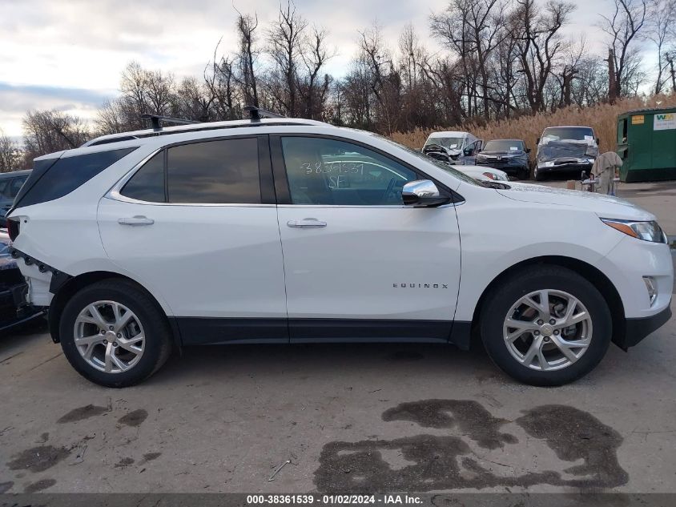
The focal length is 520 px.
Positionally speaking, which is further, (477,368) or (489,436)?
(477,368)

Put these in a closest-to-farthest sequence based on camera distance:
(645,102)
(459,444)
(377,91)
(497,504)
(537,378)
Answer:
(497,504)
(459,444)
(537,378)
(645,102)
(377,91)

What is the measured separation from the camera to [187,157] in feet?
12.5

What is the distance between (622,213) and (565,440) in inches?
60.2

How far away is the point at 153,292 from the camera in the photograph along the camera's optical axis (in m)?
3.70

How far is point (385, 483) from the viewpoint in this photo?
2.62m

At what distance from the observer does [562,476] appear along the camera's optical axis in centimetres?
261

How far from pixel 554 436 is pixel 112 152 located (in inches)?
140

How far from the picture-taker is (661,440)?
2.88 metres

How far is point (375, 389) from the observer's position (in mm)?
3664

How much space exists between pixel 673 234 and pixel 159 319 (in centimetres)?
827

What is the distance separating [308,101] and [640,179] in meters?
28.0

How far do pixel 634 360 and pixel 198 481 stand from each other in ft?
10.7

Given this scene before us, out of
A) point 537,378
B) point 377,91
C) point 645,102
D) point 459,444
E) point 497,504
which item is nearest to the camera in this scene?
point 497,504

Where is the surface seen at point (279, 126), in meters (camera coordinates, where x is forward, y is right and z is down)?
(3.78, -0.42, -0.93)

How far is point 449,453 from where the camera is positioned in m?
2.86

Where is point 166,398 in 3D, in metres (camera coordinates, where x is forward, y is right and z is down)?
(3.71, -1.23, 1.04)

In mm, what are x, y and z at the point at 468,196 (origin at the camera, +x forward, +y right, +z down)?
(3464, 869, -380)

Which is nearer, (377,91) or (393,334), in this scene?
(393,334)

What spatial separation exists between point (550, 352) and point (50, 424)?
135 inches

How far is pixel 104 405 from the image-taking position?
365cm

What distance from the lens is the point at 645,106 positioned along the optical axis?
2090 cm

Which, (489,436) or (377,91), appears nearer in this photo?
(489,436)
